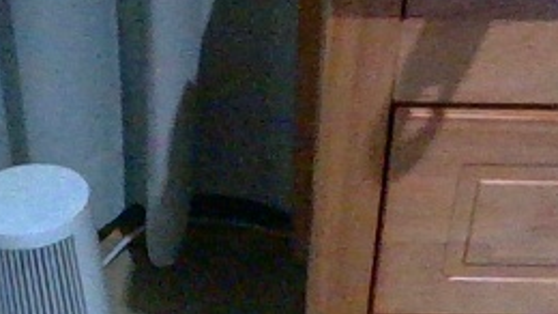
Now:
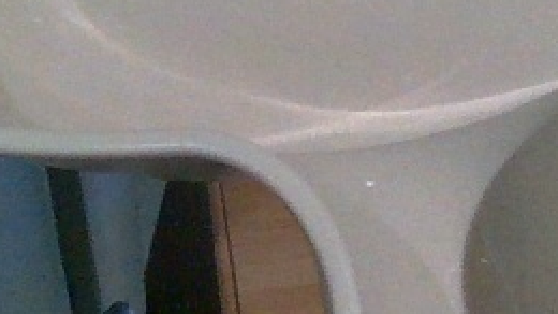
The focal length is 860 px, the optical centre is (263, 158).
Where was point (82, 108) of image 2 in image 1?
out of view
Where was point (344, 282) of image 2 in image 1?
moved
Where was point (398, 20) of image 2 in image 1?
out of view
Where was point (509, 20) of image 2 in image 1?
out of view
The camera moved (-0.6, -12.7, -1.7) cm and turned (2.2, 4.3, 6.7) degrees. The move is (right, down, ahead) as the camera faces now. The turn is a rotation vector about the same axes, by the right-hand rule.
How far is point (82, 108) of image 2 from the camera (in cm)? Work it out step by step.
In image 1: out of view, so can't triangulate
Estimated depth ≈ 16.8 cm
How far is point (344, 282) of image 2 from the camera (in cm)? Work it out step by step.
In image 1: it moved, so can't triangulate
Estimated depth ≈ 7.4 cm
